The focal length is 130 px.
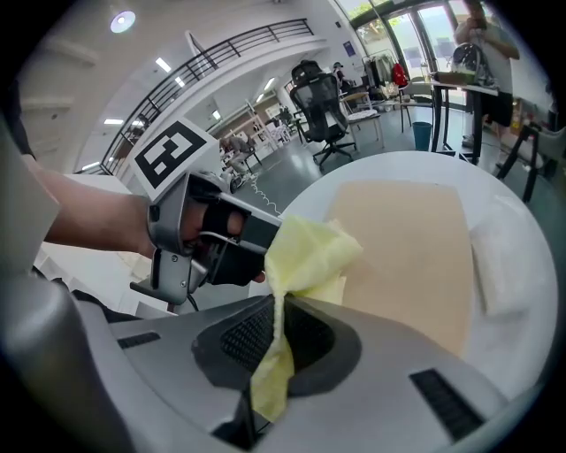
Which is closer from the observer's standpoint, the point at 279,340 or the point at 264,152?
the point at 279,340

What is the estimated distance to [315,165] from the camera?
5.940 ft

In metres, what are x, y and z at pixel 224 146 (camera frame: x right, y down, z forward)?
(-1.501, -2.144, 2.964)

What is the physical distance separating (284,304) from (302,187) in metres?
1.624

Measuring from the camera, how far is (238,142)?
8.866 feet

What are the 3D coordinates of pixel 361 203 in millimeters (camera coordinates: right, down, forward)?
(95, -31, 145)

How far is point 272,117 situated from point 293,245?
5781mm

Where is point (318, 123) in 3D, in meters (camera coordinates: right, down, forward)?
(0.395, -1.151, 1.199)

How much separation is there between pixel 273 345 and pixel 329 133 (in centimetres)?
167.6

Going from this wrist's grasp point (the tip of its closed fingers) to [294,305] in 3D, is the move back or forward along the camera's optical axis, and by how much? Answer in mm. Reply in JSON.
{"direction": "back", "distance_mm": 23}

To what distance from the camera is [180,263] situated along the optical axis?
94 mm

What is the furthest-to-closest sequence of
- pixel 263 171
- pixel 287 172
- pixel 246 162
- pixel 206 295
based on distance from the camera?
pixel 246 162
pixel 263 171
pixel 287 172
pixel 206 295

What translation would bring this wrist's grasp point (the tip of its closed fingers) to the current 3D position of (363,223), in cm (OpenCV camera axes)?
(9.5, -5.9, 2.4)

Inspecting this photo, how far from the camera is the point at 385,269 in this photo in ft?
0.318

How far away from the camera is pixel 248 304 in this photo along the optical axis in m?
0.077

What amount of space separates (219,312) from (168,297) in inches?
2.70

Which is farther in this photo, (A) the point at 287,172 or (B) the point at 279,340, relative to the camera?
(A) the point at 287,172

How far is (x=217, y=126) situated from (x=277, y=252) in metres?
4.383

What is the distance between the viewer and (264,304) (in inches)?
3.29

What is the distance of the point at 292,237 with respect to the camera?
111 millimetres

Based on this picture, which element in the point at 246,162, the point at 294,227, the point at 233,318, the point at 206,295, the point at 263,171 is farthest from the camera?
the point at 246,162

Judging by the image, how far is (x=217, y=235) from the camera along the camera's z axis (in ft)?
0.344

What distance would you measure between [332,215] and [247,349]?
154 millimetres

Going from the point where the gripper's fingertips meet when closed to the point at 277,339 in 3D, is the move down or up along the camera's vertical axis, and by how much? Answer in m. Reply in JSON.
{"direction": "down", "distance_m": 0.038}

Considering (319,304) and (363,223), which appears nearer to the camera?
(319,304)

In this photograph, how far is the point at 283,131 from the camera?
4.069 m

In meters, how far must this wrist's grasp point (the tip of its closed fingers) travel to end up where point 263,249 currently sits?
0.037
